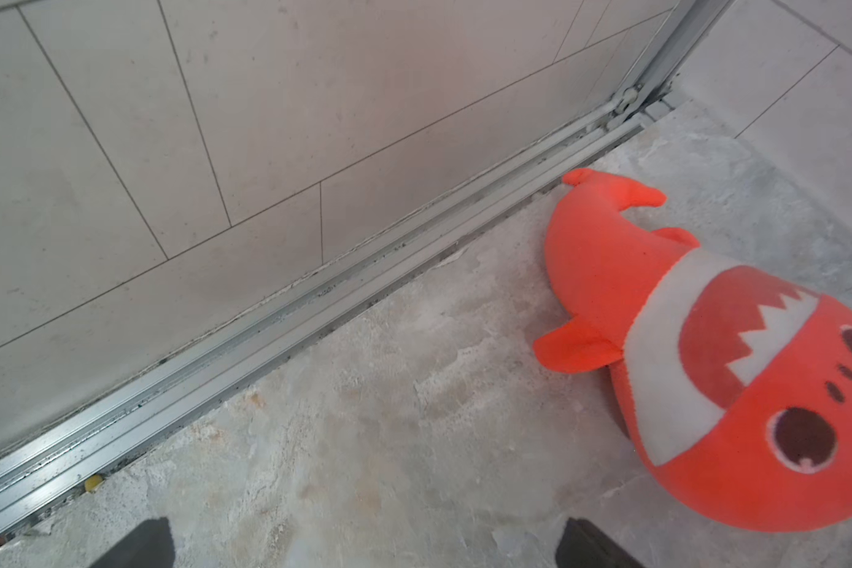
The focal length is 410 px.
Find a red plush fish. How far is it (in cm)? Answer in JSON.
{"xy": [759, 391], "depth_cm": 17.6}
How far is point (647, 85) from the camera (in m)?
0.401
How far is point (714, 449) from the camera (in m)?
0.181
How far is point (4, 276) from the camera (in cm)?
16.9
